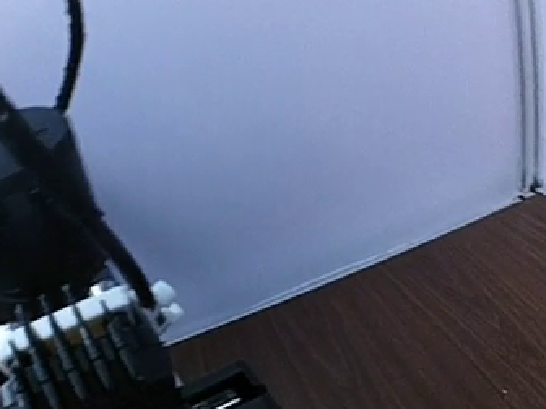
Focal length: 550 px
What's nearer the camera in this picture, the spot at <247, 226> or the spot at <255, 26>? Answer: the spot at <255, 26>
Okay, how far behind the spot at <96, 49> does the spot at <351, 237> sit? Roughly is fine. Answer: 22 cm
Depth to the spot at <520, 262>, please. Roughly is fine. Answer: 68 cm
Which lies at a shorter distance from the camera: the spot at <163, 70> or the spot at <255, 271>? Answer: the spot at <163, 70>
Estimate the true distance between the spot at <351, 237> and the spot at <247, 226>. Roughly is fine. Answer: 16 cm
